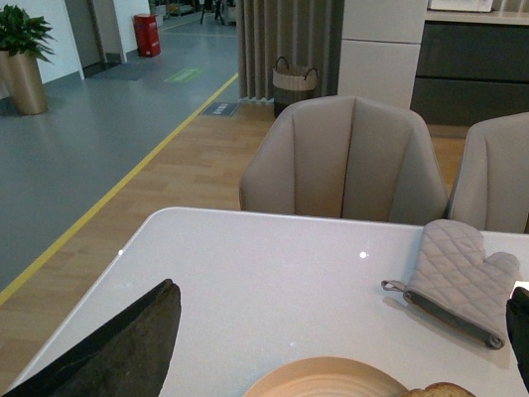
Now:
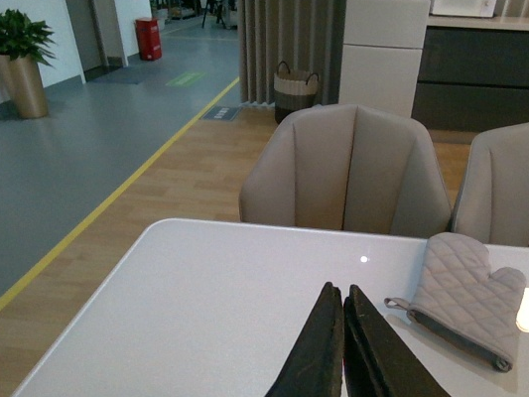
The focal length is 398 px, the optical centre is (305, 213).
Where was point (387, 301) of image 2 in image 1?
[384, 283]
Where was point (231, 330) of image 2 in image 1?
[233, 312]
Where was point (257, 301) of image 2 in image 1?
[258, 284]
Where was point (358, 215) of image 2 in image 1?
[357, 205]
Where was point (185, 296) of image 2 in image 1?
[187, 280]
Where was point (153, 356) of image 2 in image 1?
hidden
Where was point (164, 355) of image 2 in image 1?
hidden
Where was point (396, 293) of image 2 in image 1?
[393, 276]
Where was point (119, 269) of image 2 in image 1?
[123, 255]
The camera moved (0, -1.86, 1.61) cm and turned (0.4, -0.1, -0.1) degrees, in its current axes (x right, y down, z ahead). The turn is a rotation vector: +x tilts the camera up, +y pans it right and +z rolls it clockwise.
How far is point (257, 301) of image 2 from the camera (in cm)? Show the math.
Same point in image 1: (258, 284)
Lens distortion: small
Without the rotation = (258, 284) rotated by (-0.4, 0.1, 0.1) degrees = (259, 287)
Disparity in y = 287 - 301 = -14 px
Pixels from centre = 287 - 213 = 74 px
Depth = (focal length * move down - pixels from centre * move ahead) / disparity = (398 * (-1.86) - 74 * 1.61) / (-14) = (-740.28 - 119.14) / (-14) = -859.42 / (-14) = 61.4 cm
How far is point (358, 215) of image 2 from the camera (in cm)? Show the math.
Same point in image 1: (357, 205)
Lens distortion: small
Without the rotation = (357, 205) rotated by (-0.4, 0.1, 0.1) degrees = (358, 208)
Disparity in y = 208 - 215 = -7 px, too small to triangulate
Depth ≈ 90.9 cm
